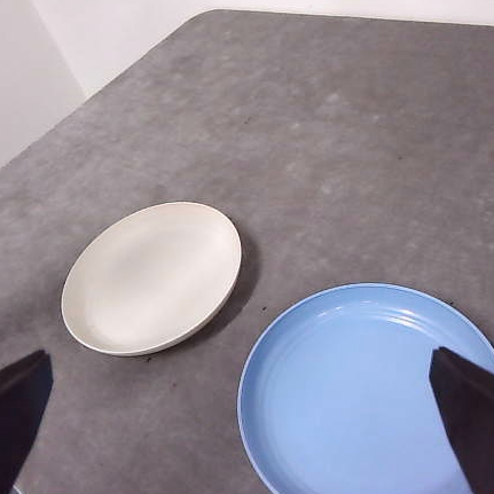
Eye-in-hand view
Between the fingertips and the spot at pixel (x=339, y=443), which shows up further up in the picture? The fingertips are further up in the picture.
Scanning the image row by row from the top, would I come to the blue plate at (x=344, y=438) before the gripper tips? No.
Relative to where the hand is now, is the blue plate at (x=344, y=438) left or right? Right, I think.
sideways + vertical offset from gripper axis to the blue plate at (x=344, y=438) It's 8 cm to the right and 21 cm down.
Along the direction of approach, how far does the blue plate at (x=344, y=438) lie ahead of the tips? I'd say 21 cm.
